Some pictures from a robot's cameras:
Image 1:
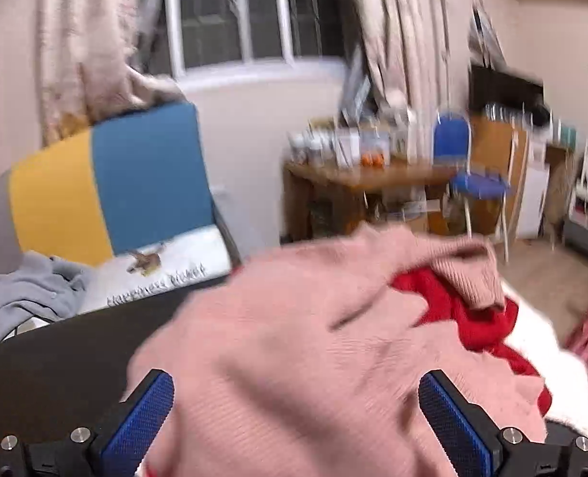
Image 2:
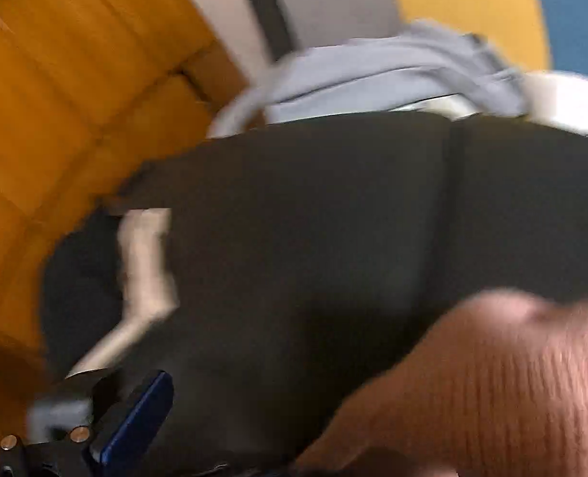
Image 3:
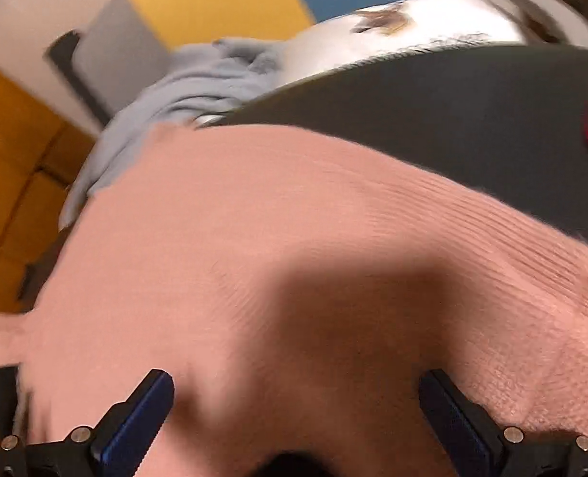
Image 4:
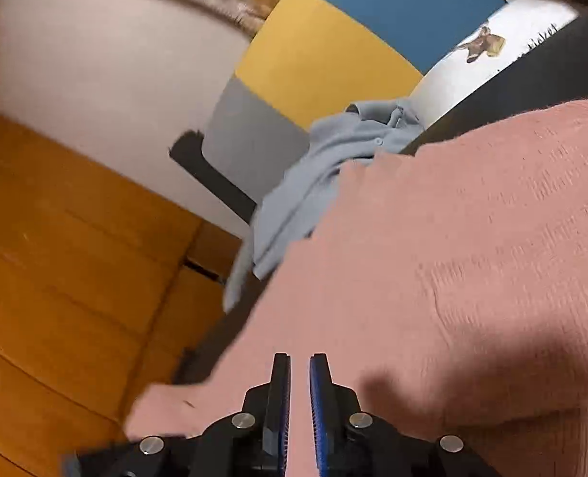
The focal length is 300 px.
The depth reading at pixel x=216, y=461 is 5.4 cm.
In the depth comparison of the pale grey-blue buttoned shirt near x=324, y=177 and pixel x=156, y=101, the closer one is the pale grey-blue buttoned shirt near x=324, y=177.
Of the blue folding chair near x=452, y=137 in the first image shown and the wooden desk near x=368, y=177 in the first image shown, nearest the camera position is the wooden desk.
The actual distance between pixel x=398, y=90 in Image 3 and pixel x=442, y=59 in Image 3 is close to 6.8 cm.
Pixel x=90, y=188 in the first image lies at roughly 83.7 cm from the camera.
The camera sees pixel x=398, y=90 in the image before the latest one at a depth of 21.8 cm.
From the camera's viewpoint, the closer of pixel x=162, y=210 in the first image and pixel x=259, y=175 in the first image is pixel x=162, y=210 in the first image.
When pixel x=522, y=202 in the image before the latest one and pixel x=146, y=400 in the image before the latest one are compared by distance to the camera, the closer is pixel x=146, y=400 in the image before the latest one.
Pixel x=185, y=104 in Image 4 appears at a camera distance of 119.2 cm.
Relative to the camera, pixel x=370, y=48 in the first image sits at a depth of 114.3 cm.
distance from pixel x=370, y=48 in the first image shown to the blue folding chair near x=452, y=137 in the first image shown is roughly 68.8 cm
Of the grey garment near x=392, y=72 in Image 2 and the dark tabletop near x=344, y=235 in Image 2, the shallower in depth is the dark tabletop.
